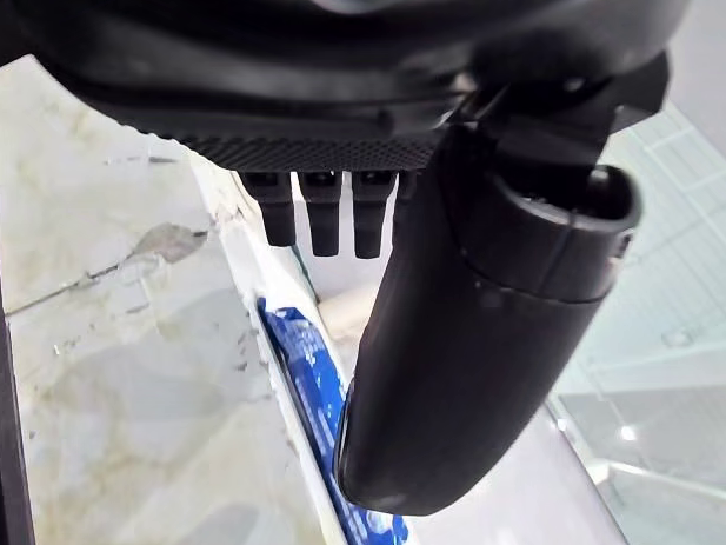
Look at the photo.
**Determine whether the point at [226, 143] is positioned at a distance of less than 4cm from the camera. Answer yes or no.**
no

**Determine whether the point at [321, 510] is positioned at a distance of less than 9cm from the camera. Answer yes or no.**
no

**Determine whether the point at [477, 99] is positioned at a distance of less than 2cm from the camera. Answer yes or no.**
no

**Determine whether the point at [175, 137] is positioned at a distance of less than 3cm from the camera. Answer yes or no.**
no

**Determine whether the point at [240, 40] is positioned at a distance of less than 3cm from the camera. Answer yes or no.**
no

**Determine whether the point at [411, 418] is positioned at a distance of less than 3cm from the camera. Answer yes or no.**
no

